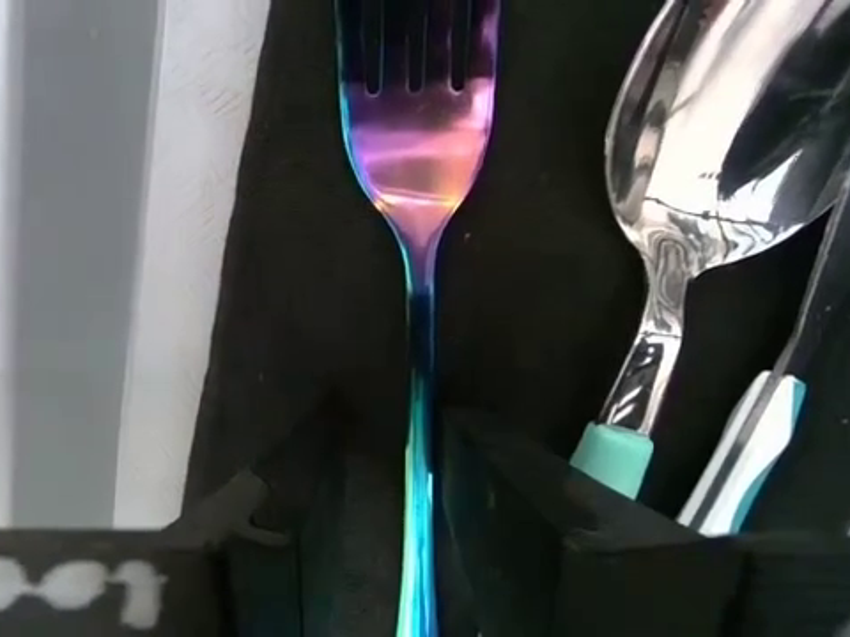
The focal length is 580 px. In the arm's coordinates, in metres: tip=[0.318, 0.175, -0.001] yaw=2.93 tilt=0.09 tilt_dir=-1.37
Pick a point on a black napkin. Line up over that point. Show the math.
Black napkin: pixel (291, 266)
Going straight down, the gripper lands at: (398, 424)
Offset right in the image ≈ -0.020 m
Offset up in the image ≈ 0.030 m
Image right, in the arm's axes = (cos(yaw), sin(yaw)) = (cos(2.93), sin(2.93)) = (-0.978, 0.210)
Image up, in the arm's axes = (-sin(yaw), cos(yaw)) = (-0.210, -0.978)
Move = offset right × image right + offset up × image up = -0.020 × (-0.978, 0.210) + 0.030 × (-0.210, -0.978) = (0.013, -0.034) m
New position = tip + move = (0.318, 0.175) + (0.013, -0.034) = (0.331, 0.141) m
Length of the move = √(0.013² + (-0.034)²) = 0.036 m
Lined up before moving (within 0.02 m)? 0.036 ≥ 0.02, so no
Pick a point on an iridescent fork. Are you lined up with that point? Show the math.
Iridescent fork: pixel (417, 161)
Going straight down, the gripper lands at: (398, 424)
Offset right in the image ≈ 0.002 m
Offset up in the image ≈ 0.047 m
Image right, in the arm's axes = (cos(yaw), sin(yaw)) = (cos(2.93), sin(2.93)) = (-0.978, 0.210)
Image up, in the arm's axes = (-sin(yaw), cos(yaw)) = (-0.210, -0.978)
Move = offset right × image right + offset up × image up = 0.002 × (-0.978, 0.210) + 0.047 × (-0.210, -0.978) = (-0.012, -0.046) m
New position = tip + move = (0.318, 0.175) + (-0.012, -0.046) = (0.306, 0.129) m
Length of the move = √((-0.012)² + (-0.046)²) = 0.048 m
Lined up (within 0.02 m)? 0.048 ≥ 0.02, so no
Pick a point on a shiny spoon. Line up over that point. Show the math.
Shiny spoon: pixel (696, 161)
Going straight down, the gripper lands at: (398, 424)
Offset right in the image ≈ 0.045 m
Offset up in the image ≈ 0.048 m
Image right, in the arm's axes = (cos(yaw), sin(yaw)) = (cos(2.93), sin(2.93)) = (-0.978, 0.210)
Image up, in the arm's axes = (-sin(yaw), cos(yaw)) = (-0.210, -0.978)
Move = offset right × image right + offset up × image up = 0.045 × (-0.978, 0.210) + 0.048 × (-0.210, -0.978) = (-0.054, -0.037) m
New position = tip + move = (0.318, 0.175) + (-0.054, -0.037) = (0.264, 0.138) m
Length of the move = √((-0.054)² + (-0.037)²) = 0.065 m
Lined up before moving (within 0.02 m)? 0.065 ≥ 0.02, so no
